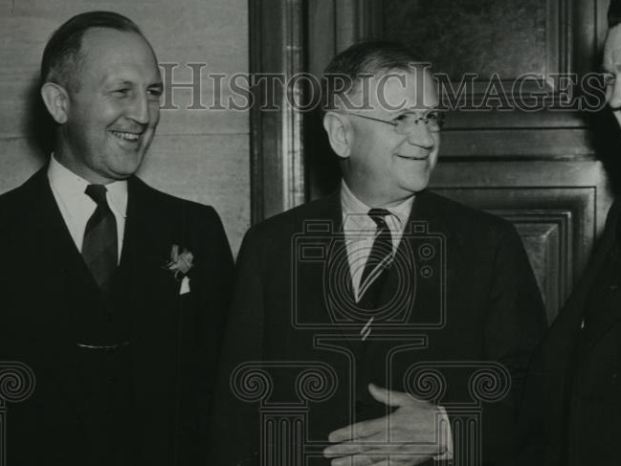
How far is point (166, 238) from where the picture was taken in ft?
7.32

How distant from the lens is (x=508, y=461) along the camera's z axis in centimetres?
204

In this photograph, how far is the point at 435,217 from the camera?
2.06 meters

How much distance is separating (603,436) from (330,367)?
0.60 meters

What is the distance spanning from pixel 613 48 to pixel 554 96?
0.18m

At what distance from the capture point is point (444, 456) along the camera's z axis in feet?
6.70

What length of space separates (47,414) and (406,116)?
1.06 m

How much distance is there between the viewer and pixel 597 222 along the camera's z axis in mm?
2160

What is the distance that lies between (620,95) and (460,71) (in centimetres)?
37

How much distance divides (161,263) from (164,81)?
1.39 feet

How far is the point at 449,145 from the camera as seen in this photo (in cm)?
220

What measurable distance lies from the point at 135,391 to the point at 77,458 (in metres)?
0.20

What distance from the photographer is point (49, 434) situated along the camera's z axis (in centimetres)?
220

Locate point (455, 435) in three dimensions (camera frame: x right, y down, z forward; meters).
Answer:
(0.32, 0.45, 2.05)

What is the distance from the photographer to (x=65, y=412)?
2190mm

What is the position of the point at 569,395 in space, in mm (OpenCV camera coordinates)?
(562, 352, 2005)

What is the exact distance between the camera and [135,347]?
2.18 metres

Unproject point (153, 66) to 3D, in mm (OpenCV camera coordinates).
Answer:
(-359, -382, 2215)
